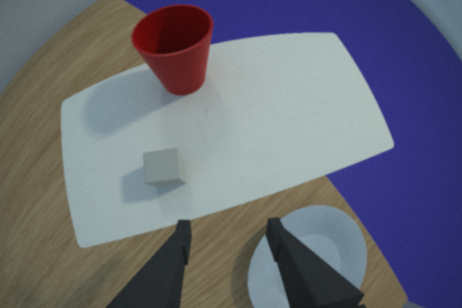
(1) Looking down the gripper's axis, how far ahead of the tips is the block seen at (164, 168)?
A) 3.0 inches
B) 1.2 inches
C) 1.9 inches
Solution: A)
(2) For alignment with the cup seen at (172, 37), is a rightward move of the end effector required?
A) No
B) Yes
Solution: A)
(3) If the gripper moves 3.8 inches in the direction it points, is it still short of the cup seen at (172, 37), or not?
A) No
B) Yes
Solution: B)
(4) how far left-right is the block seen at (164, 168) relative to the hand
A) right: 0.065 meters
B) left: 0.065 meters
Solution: B)
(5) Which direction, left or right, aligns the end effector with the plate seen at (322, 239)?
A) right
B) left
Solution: A)
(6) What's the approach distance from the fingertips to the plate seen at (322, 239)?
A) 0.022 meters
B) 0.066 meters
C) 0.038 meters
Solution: B)
